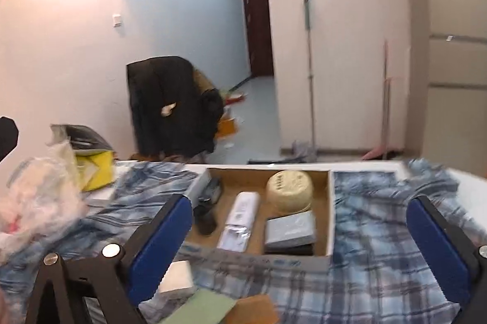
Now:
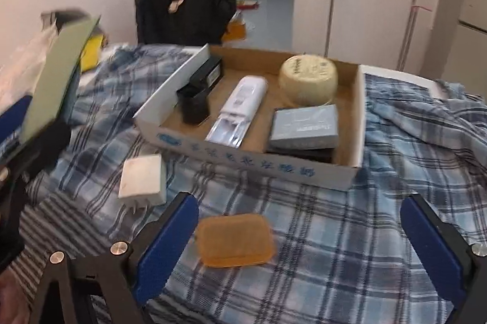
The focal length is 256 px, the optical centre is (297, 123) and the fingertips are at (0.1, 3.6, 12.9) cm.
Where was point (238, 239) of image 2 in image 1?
[251, 312]
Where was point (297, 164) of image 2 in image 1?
[287, 259]
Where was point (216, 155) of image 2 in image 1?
[228, 258]
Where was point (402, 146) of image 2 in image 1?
[370, 230]
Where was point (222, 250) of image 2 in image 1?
[241, 321]
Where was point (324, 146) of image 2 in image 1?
[306, 243]
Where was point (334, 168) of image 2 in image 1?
[313, 258]
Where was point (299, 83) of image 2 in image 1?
[282, 196]
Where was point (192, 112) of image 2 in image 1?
[204, 226]
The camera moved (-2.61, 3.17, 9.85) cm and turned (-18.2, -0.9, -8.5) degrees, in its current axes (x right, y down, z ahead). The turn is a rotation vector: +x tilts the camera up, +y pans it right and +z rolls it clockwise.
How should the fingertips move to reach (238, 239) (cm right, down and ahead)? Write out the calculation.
In image 1: (251, 312)
Lens distortion: too large to triangulate
Depth: about 18.2 cm
Right of the camera: about -4.6 cm
Down from the camera: about 9.1 cm
From the fingertips = (right, down, depth) - fingertips = (-4.6, 9.1, 18.2) - (0.1, 3.6, 12.9) = (-4.7, 5.5, 5.3) cm
If I closed now, would that point be between the fingertips? no
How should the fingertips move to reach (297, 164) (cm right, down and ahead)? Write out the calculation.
In image 1: (287, 259)
Lens distortion: too large to triangulate
Depth: about 22.2 cm
Right of the camera = (x - centre x) * depth / focal length = (297 - 297) * 22.2 / 256 = 0.0 cm
Down from the camera = (y - centre y) * depth / focal length = (164 - 123) * 22.2 / 256 = 3.6 cm
From the fingertips = (right, down, depth) - fingertips = (0.0, 3.6, 22.2) - (0.1, 3.6, 12.9) = (-0.1, 0.0, 9.3) cm
If I closed now, would that point be between the fingertips? no
